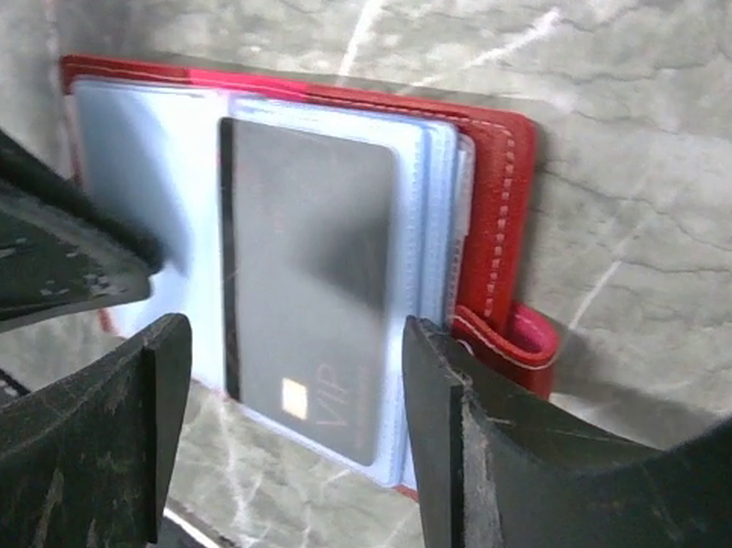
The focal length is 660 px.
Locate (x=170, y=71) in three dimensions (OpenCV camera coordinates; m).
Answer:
(-0.056, -0.058, 0.183)

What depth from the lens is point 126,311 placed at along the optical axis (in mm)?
228

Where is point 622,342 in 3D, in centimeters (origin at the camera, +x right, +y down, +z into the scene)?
(5.2, 1.4, 13.9)

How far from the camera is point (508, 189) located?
0.448 ft

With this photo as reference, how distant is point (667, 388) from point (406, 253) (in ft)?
0.194

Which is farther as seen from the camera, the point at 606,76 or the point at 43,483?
the point at 606,76

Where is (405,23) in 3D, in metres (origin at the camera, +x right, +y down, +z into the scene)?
(0.009, -0.056, 0.144)

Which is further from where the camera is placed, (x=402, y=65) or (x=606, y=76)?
(x=402, y=65)

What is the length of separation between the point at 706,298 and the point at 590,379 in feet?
0.098

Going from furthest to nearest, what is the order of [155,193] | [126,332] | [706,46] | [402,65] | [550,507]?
[126,332] → [155,193] → [402,65] → [706,46] → [550,507]

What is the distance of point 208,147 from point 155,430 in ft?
0.278

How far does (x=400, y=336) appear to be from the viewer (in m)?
0.156

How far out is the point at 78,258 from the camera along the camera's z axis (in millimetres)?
187

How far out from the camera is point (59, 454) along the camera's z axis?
0.076 m

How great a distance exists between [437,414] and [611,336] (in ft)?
0.176

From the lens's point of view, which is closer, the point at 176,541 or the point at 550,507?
the point at 550,507

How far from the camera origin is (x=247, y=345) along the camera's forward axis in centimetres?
18.9

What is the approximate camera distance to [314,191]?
0.515 ft

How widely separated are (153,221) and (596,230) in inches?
5.10

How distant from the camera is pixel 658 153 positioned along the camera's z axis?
124mm

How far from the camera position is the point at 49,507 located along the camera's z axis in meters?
0.072

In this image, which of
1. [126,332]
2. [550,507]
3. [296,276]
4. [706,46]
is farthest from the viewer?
[126,332]

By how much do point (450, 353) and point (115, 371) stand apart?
0.057 metres
